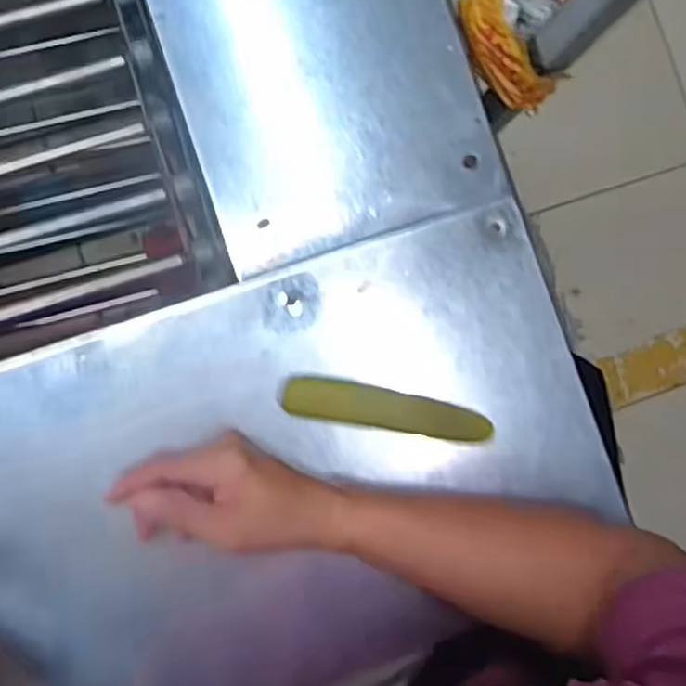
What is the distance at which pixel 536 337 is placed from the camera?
56.2 centimetres

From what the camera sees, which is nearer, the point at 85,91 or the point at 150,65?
the point at 150,65

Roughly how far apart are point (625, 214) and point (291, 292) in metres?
1.093

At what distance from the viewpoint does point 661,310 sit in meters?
1.428

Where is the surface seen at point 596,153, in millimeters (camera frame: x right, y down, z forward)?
(498, -372, 1407)

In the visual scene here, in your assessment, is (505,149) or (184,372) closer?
(184,372)

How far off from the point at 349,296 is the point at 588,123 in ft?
3.427

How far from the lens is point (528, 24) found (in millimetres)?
567

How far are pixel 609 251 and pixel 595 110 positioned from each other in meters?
0.278

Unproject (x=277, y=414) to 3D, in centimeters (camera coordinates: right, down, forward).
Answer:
(-5.0, 5.4, 54.5)

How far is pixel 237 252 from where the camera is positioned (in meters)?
0.542

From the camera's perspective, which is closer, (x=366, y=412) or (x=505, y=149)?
(x=366, y=412)

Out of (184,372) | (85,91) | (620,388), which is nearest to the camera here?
(184,372)

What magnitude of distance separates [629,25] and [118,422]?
1.231 metres

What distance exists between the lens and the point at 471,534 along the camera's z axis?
19.74 inches

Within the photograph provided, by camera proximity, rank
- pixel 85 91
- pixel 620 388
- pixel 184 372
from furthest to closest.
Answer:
pixel 620 388
pixel 85 91
pixel 184 372

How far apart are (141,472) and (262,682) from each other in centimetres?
31.2

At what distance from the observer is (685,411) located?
2263 millimetres

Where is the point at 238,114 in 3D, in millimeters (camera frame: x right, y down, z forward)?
(-81, -177, 549)

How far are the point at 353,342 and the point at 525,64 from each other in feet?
0.834

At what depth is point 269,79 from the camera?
556 mm

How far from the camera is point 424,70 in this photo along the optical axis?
22.40 inches

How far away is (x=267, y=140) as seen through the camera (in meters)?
0.554
